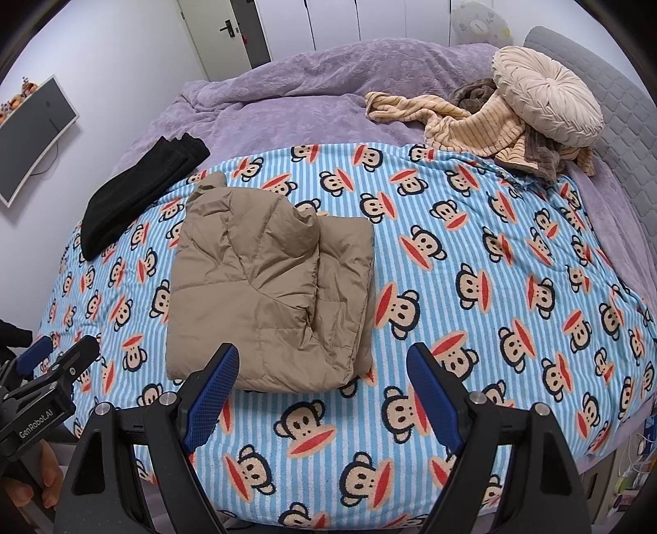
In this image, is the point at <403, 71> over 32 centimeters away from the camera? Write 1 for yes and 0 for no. 1
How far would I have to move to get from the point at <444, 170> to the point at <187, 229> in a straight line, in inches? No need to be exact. 20
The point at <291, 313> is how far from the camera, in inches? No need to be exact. 11
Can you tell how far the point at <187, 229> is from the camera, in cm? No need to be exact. 35
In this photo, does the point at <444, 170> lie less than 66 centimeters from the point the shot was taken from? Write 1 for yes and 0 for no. 1
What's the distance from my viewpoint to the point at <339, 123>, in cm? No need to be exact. 57
